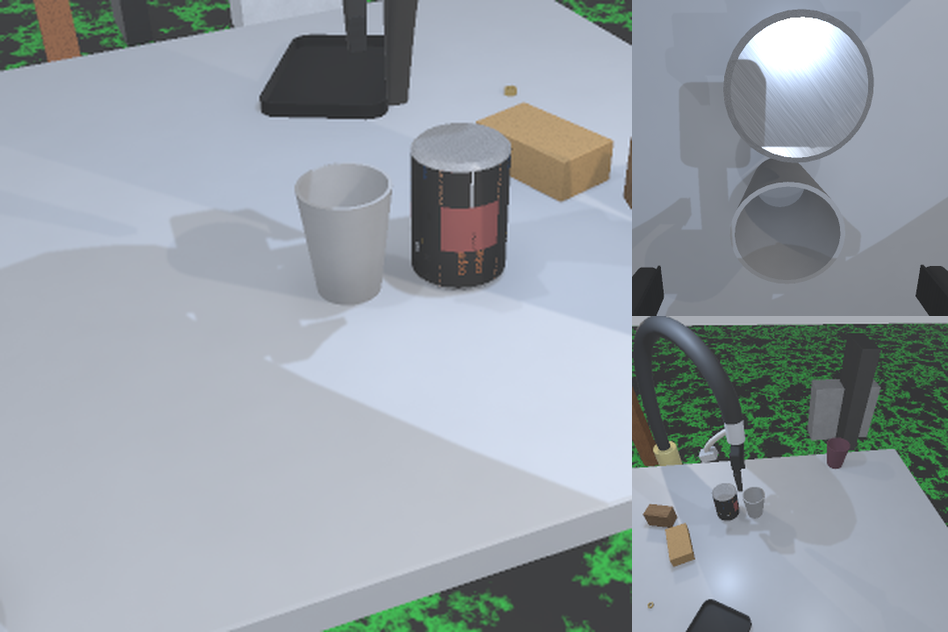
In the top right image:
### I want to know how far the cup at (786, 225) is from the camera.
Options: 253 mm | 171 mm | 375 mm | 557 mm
253 mm

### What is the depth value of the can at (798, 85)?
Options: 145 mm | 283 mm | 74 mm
145 mm

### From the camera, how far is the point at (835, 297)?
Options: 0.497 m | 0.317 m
0.317 m

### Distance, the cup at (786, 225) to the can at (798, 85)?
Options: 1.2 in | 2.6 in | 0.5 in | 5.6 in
5.6 in

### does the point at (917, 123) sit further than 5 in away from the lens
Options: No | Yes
Yes

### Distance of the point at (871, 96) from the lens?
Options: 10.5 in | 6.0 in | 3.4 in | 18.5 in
6.0 in

